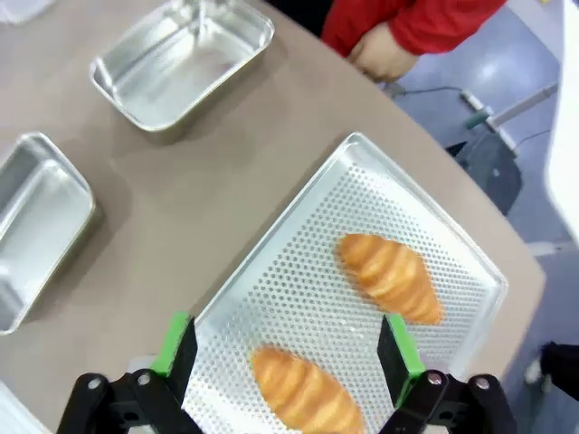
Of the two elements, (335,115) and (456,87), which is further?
(456,87)

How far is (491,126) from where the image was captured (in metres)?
1.536

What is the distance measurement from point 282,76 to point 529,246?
845 millimetres

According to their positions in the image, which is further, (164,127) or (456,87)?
(456,87)

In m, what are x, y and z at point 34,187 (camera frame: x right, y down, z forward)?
(-0.284, -0.040, 0.286)

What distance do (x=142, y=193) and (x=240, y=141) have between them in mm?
119

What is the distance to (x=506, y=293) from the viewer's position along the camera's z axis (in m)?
0.398

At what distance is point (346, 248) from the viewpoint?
0.335 m

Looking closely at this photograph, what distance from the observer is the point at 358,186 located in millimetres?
369

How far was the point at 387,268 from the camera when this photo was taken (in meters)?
0.316

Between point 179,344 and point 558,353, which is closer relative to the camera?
point 179,344

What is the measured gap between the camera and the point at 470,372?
368 mm

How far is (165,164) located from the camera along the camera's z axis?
1.078ft

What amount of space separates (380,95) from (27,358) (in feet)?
1.772

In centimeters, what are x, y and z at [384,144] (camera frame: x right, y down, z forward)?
(11.5, -9.7, 38.6)

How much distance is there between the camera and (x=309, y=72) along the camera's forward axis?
38.0 centimetres

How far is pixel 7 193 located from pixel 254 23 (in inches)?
13.26
